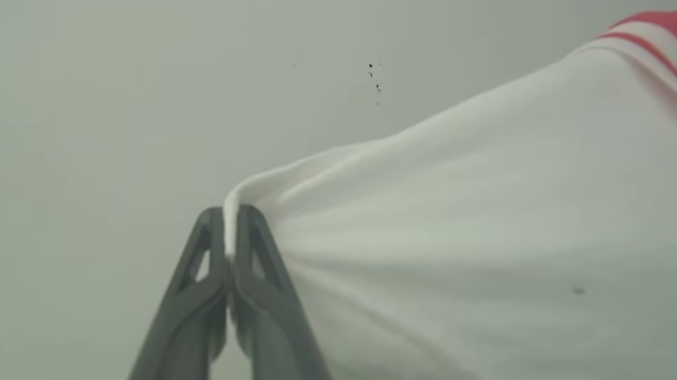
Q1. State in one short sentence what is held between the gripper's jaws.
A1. The edge of a white cloth is between the gripper's jaws.

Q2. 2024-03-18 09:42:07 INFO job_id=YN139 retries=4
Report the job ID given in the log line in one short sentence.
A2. The job ID is YN139.

Q3. Estimate the true distance between the spot at 23,51 and the surface at 35,376. No need to be exact. Reply in plain English.
A3. I get 406 millimeters.

Q4. distance from the surface at 194,86 to the surface at 154,20? No need to be exact. Reply in plain English.
A4. That's roughly 88 millimeters.

Q5. Report the depth value at the spot at 23,51. No need to be exact. Reply in plain English.
A5. Roughly 444 millimeters.

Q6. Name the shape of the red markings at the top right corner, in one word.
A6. Stripes

Q7. What depth would a depth sensor at the camera report for the surface at 179,88? No need to be exact. Reply in plain English.
A7. Depth: 526 millimeters.

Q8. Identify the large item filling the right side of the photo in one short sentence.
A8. It is a piece of white fabric with red stripes at one corner.

